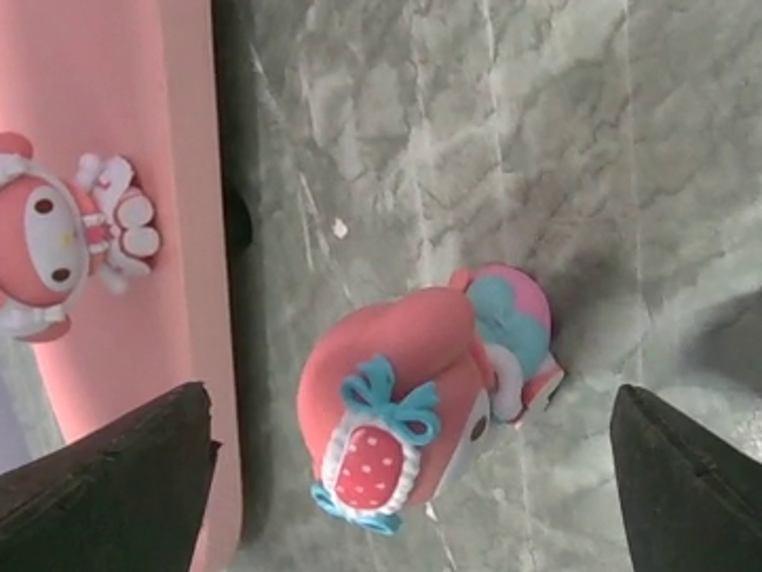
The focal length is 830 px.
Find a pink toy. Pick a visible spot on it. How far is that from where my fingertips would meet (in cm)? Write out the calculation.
Where the fingertips would meet: at (410, 408), depth ≈ 14.9 cm
Pink toy: at (13, 235), depth ≈ 22.3 cm
Forward = object depth − fingertip depth = 22.3 − 14.9 = 7.4 cm
Right of the fingertips ≈ -11.0 cm
Down from the fingertips ≈ -3.7 cm
Straight-line distance = √(forward² + right² + down²) = √(7.4² + (-11.0)² + (-3.7)²) = 13.8 cm
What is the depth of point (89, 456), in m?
0.11
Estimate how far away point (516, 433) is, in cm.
20.2
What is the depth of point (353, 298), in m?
0.24
